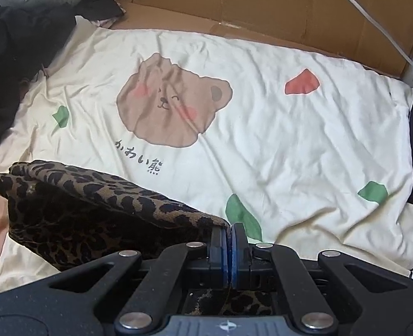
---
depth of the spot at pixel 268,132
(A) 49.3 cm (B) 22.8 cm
A

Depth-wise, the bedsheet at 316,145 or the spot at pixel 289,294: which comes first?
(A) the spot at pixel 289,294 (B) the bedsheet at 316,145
A

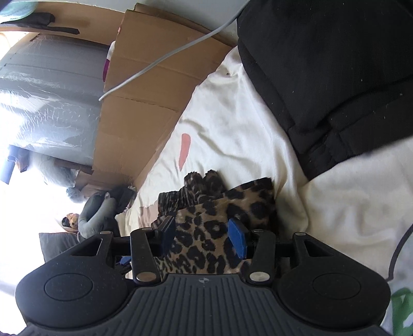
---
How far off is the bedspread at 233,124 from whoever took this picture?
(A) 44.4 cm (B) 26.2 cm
B

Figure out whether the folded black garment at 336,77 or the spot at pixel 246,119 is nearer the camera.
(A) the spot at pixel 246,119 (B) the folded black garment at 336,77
B

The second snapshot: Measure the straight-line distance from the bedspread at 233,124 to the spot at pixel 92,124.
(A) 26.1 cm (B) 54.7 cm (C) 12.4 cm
B

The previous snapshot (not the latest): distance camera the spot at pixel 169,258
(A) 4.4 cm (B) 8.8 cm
B

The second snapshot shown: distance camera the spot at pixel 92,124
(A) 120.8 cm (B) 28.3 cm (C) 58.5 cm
C

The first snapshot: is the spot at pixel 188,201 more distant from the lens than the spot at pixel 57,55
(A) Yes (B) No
B

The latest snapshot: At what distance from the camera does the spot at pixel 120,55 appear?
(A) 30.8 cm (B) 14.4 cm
A

